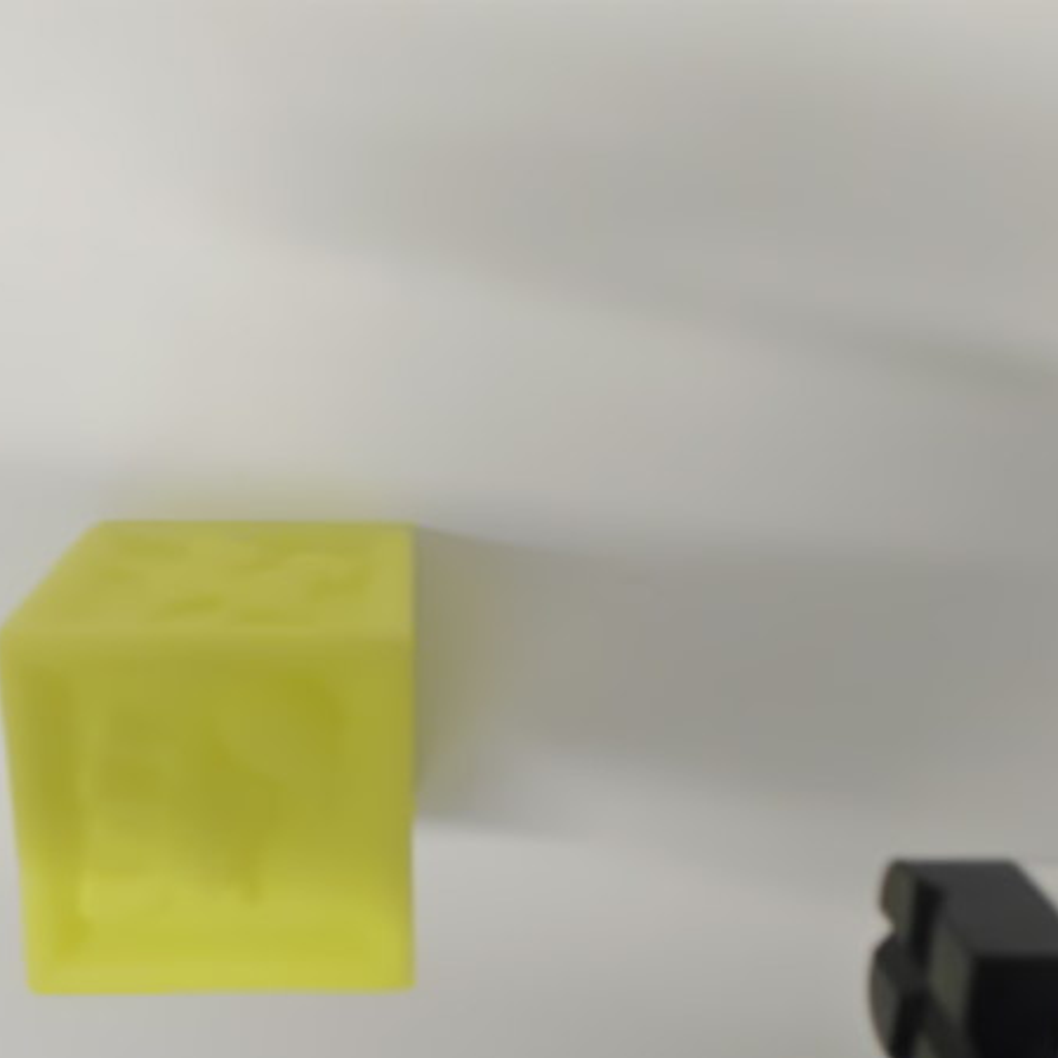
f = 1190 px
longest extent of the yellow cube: 7.0 centimetres.
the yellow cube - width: 4.9 centimetres.
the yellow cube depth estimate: 14.6 centimetres.
